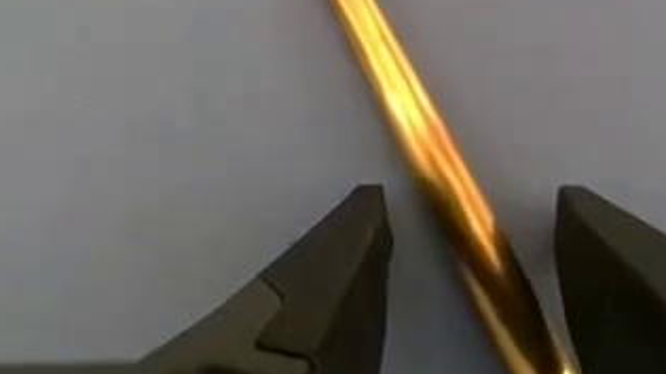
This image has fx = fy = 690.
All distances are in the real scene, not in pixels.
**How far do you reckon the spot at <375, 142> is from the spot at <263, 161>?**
They're about 1.8 cm apart.

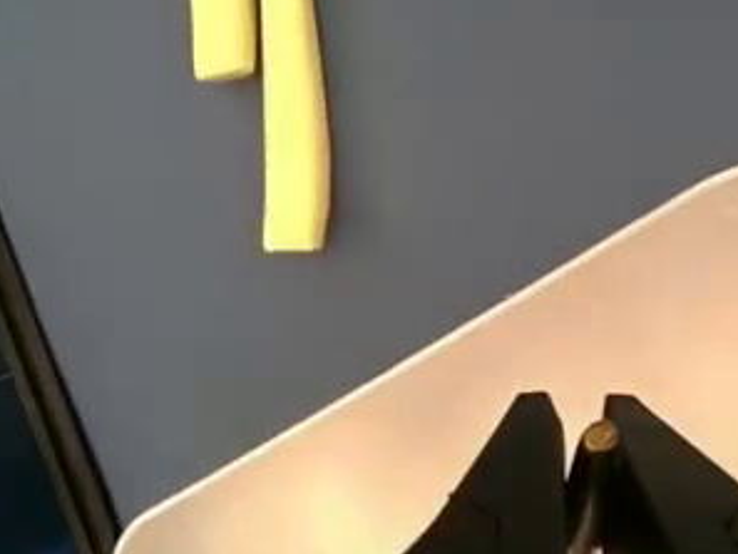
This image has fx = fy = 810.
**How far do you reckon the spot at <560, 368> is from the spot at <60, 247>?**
They're about 18.5 cm apart.

